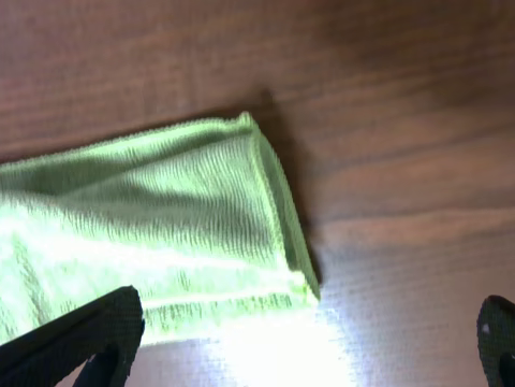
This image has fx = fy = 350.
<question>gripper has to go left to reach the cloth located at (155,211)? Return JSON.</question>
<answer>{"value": true}</answer>
